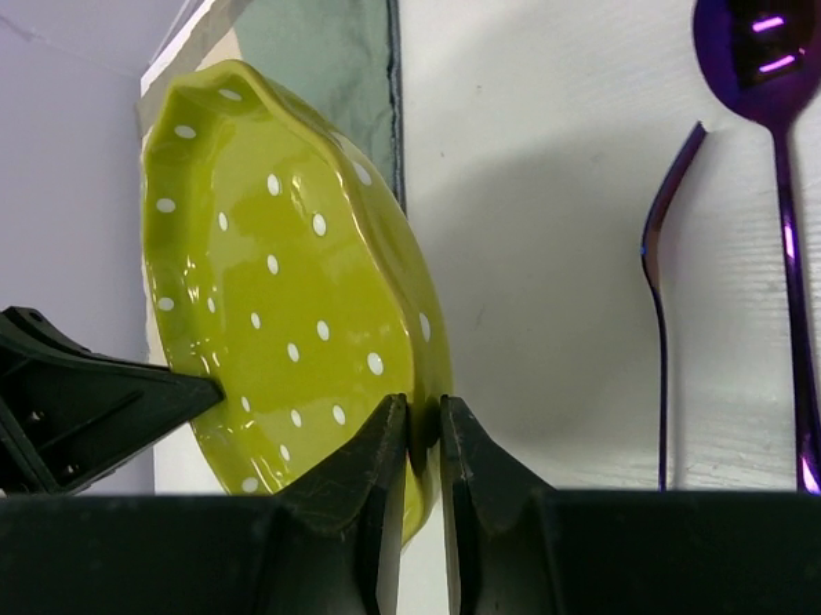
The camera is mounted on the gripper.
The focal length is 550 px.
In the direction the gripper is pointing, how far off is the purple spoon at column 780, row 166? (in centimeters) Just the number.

7.5

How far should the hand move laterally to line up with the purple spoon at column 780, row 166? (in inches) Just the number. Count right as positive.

4.6

